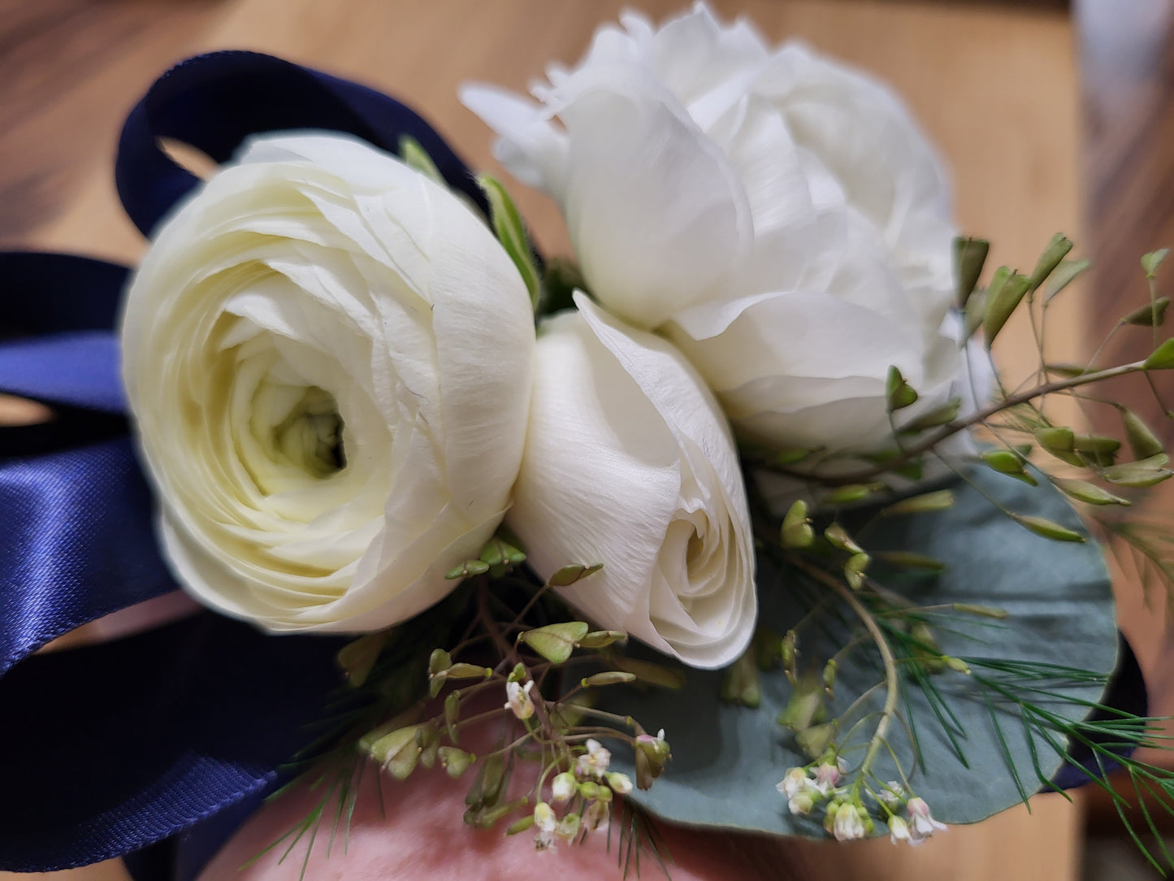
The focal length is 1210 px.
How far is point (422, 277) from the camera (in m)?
0.099
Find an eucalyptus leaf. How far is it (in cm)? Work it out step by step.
Pixel: (970, 577)
Endpoints: (638, 799), (1104, 566)
Span in the image = sqrt((1104 - 638)^2 + (799 - 566)^2) = 521 px
True span: about 5.2 cm
Distance from the camera = focal length * true span / span in the image = 1210 * 5.2 / 521 = 12.1 cm
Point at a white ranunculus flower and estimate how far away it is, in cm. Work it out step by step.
Pixel: (751, 219)
Endpoints: (551, 71), (981, 392)
Span in the image = sqrt((981 - 551)^2 + (392 - 71)^2) = 537 px
True span: about 5.1 cm
Distance from the camera = focal length * true span / span in the image = 1210 * 5.1 / 537 = 11.5 cm
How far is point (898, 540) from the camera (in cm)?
13.0
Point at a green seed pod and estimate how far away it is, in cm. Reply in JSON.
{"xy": [1002, 305], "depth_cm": 10.6}
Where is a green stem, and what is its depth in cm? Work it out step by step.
Pixel: (976, 421)
Endpoints: (803, 477), (1141, 361)
Span in the image = sqrt((1141 - 803)^2 + (477 - 361)^2) = 357 px
True span: about 3.3 cm
Distance from the camera = focal length * true span / span in the image = 1210 * 3.3 / 357 = 11.2 cm
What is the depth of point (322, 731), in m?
0.122
